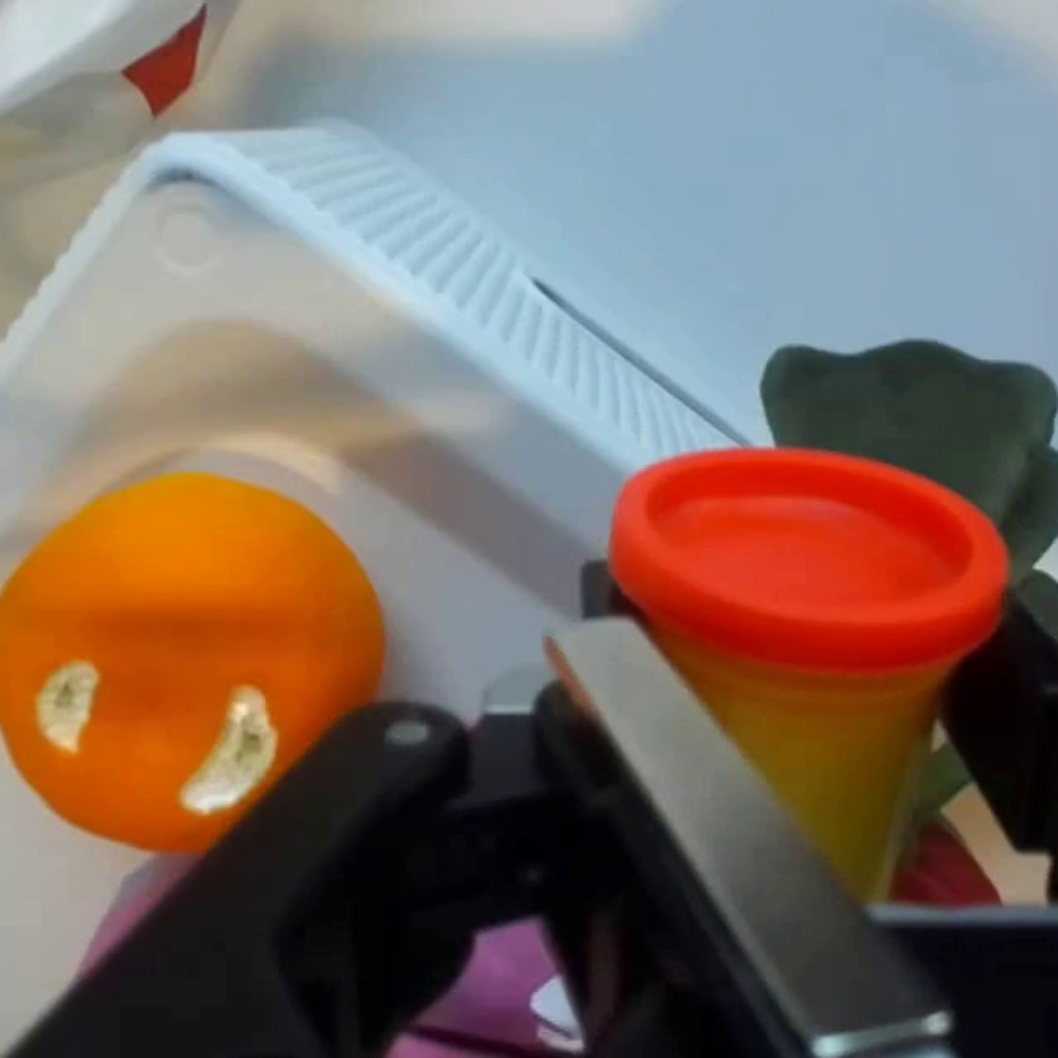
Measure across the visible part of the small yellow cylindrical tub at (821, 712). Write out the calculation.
Physical span ≈ 4.1 cm
Edge pixels: (611, 573), (939, 708)
Span in pixels = √((939 - 611)² + (708 - 573)²) = 355 px
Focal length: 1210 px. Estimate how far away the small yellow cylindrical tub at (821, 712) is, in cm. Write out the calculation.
Distance = focal length × physical span / span in pixels = 1210 × 4.1 / 355 = 14.0 cm
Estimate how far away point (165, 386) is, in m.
0.258
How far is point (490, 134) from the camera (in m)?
0.401
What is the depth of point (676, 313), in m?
0.413
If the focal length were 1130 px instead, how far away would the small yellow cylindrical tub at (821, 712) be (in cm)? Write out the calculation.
Distance = focal length × physical span / span in pixels = 1130 × 4.1 / 355 = 13.1 cm
